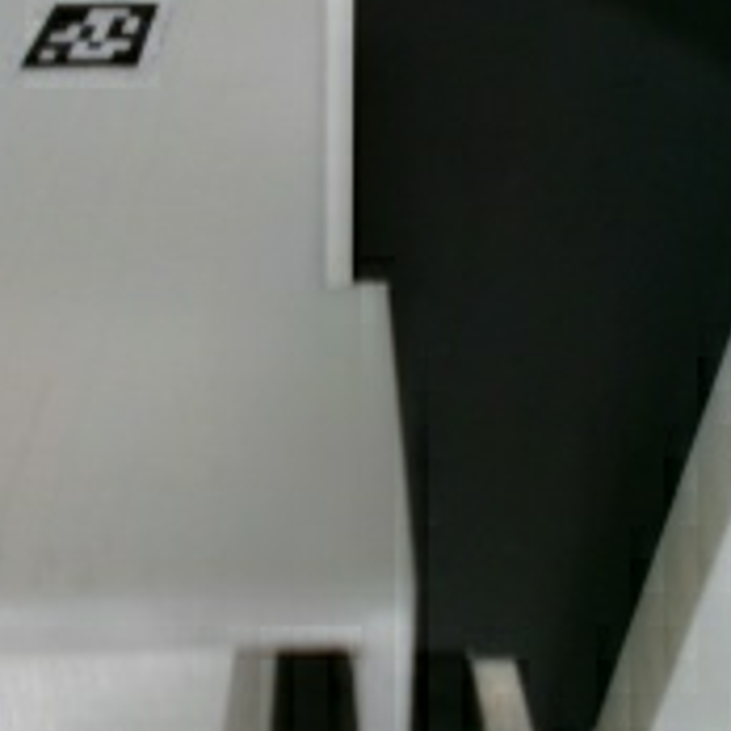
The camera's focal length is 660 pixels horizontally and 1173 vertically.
How far would I have to move to get from point <590, 455> to point <686, 653> in a straight line?
[A] 3cm [B] 4cm
-> B
does the camera sit more than 10cm from point <644, 703>
[A] No [B] Yes
-> B
Point <497, 161> closer than point <581, 682>?
[A] No [B] Yes
-> B
If I drew a straight line from point <556, 216> to point <497, 161>, how long would it be? Roughly is fine.
-> 2cm.
Tell me how far it is between point <644, 703> and point <581, 682>.
[A] 2cm [B] 3cm
-> B
